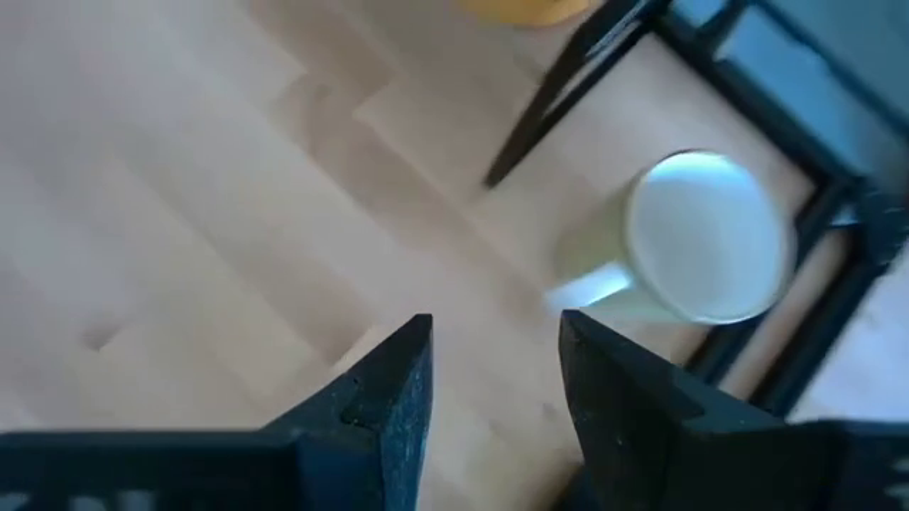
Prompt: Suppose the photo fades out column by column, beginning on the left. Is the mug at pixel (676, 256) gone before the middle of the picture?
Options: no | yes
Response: no

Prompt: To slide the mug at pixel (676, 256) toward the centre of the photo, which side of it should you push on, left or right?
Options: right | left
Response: right

